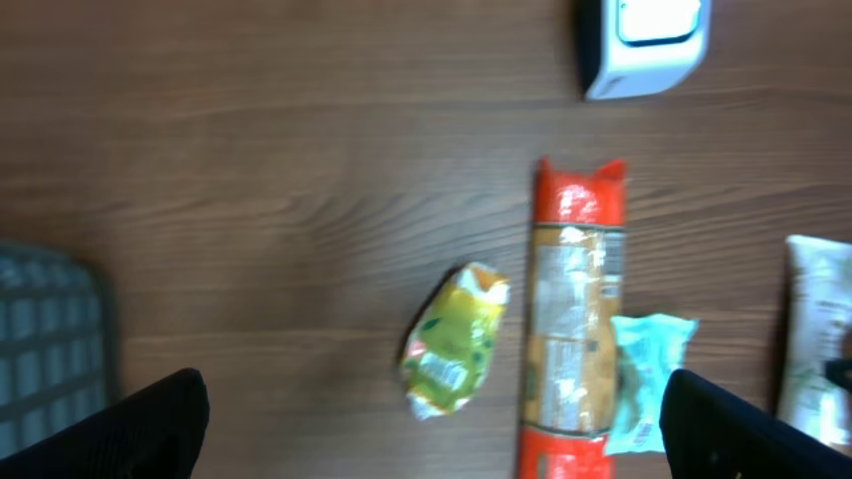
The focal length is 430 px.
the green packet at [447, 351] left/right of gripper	Right.
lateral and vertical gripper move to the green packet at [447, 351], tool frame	1.7 centimetres to the right, 17.5 centimetres down.
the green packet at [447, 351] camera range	36.8 centimetres.
